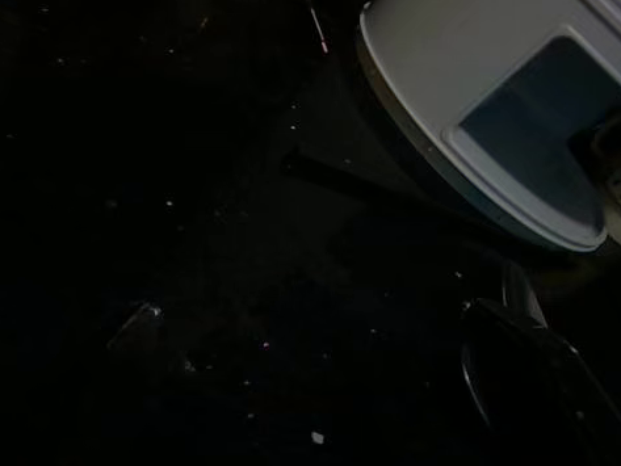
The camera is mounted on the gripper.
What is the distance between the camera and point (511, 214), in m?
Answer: 0.328
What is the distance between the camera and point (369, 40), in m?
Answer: 0.340
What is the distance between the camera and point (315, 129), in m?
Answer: 0.275
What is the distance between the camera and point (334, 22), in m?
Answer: 0.364
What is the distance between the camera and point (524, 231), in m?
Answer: 0.338
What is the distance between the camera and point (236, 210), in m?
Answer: 0.213
